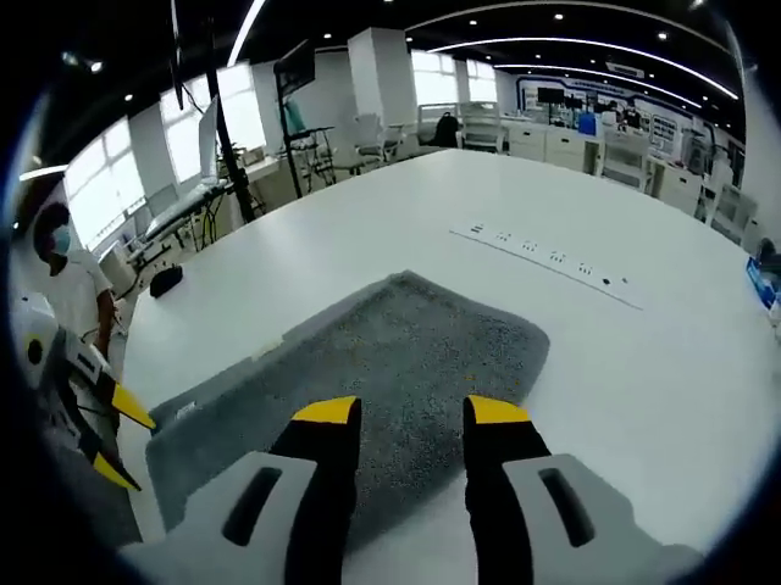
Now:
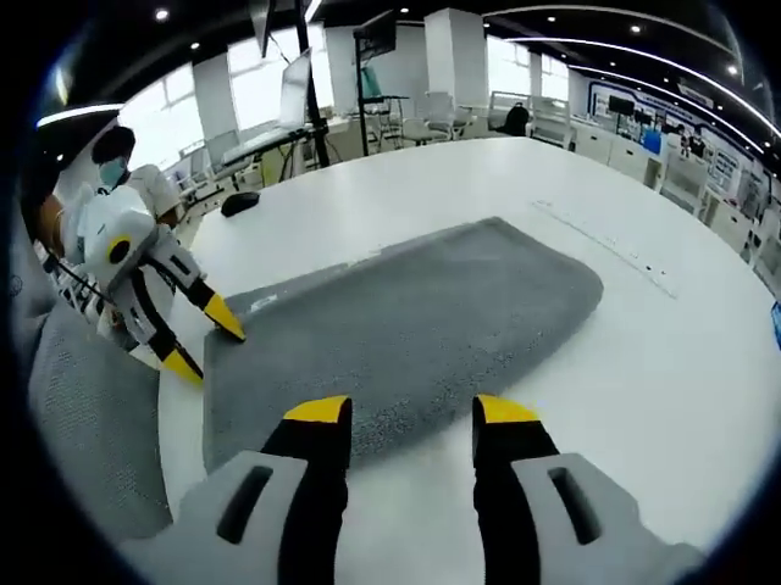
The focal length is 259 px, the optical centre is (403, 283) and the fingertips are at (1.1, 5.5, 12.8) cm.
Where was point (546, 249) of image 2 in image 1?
[468, 303]
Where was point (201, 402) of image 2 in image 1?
[157, 511]
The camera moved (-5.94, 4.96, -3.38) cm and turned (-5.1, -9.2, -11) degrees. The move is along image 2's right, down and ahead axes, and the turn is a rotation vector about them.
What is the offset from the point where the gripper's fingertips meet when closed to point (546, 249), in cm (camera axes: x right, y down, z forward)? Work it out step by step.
Same point in image 1: (468, 303)
Lens distortion: too large to triangulate
Estimated depth ≈ 25.9 cm
Right of the camera ≈ 16.1 cm
Down from the camera ≈ -3.8 cm
From the fingertips = (right, down, depth) - fingertips = (16.1, -3.8, 25.9) - (1.1, 5.5, 12.8) = (15.0, -9.3, 13.1) cm
Would closing now pinch that exact spot? no
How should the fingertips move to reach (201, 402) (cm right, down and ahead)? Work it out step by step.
Same point in image 1: (157, 511)
Lens distortion: too large to triangulate
Estimated depth ≈ 15.8 cm
Right of the camera ≈ -18.0 cm
Down from the camera ≈ 10.7 cm
From the fingertips = (right, down, depth) - fingertips = (-18.0, 10.7, 15.8) - (1.1, 5.5, 12.8) = (-19.1, 5.2, 3.0) cm
Would closing now pinch that exact spot? no
